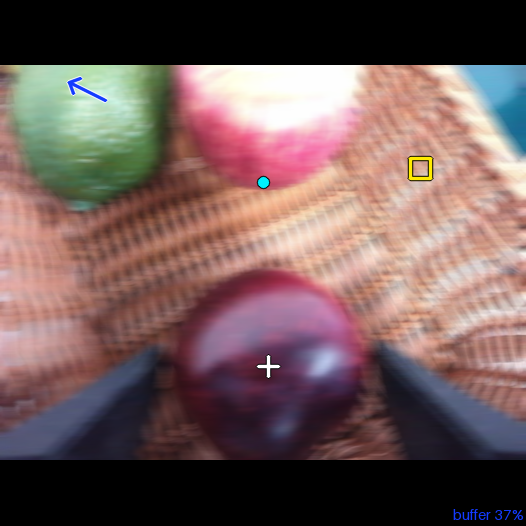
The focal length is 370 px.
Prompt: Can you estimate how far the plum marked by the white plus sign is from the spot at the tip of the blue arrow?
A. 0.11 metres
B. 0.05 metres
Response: A

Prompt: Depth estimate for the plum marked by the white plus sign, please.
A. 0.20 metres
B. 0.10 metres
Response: B

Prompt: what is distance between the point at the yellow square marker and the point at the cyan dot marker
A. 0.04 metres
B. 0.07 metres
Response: B

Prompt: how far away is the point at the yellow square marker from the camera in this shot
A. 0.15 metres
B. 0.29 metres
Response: A

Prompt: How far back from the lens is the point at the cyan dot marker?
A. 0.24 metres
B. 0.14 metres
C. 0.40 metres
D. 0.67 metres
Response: B

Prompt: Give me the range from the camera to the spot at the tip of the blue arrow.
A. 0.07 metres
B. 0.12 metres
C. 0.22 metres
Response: B

